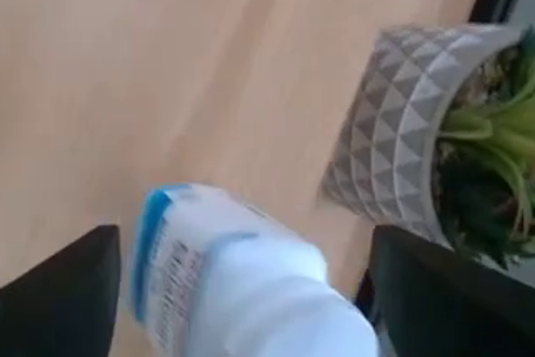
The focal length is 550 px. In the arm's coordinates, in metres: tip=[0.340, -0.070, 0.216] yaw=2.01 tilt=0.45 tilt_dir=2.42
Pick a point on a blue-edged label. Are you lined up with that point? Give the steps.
Blue-edged label: pixel (175, 262)
Where the gripper would land: (121, 182)
Offset right in the image ≈ 0.003 m
Offset up in the image ≈ -0.013 m
Image right, in the arm's axes = (cos(yaw), sin(yaw)) = (cos(2.01), sin(2.01)) = (-0.425, 0.905)
Image up, in the arm's axes = (-sin(yaw), cos(yaw)) = (-0.905, -0.425)
Move = offset right * image right + offset up * image up = 0.003 * (-0.425, 0.905) + (-0.013) * (-0.905, -0.425) = (0.010, 0.008) m
Target = tip + move = (0.340, -0.070) + (0.010, 0.008) = (0.350, -0.062) m
Length of the move = sqrt(0.010^2 + 0.008^2) = 0.013 m
Lined up (within 0.02 m)? 0.013 < 0.02, so yes
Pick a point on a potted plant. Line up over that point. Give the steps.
Potted plant: pixel (489, 134)
Where the gripper would land: (121, 182)
Offset right in the image ≈ 0.180 m
Offset up in the image ≈ 0.008 m
Image right, in the arm's axes = (cos(yaw), sin(yaw)) = (cos(2.01), sin(2.01)) = (-0.425, 0.905)
Image up, in the arm's axes = (-sin(yaw), cos(yaw)) = (-0.905, -0.425)
Move = offset right * image right + offset up * image up = 0.180 * (-0.425, 0.905) + 0.008 * (-0.905, -0.425) = (-0.084, 0.160) m
Target = tip + move = (0.340, -0.070) + (-0.084, 0.160) = (0.256, 0.090) m
Length of the move = sqrt((-0.084)^2 + 0.160^2) = 0.181 m
Lined up to begin with (within 0.02 m)? 0.181 >= 0.02, so no
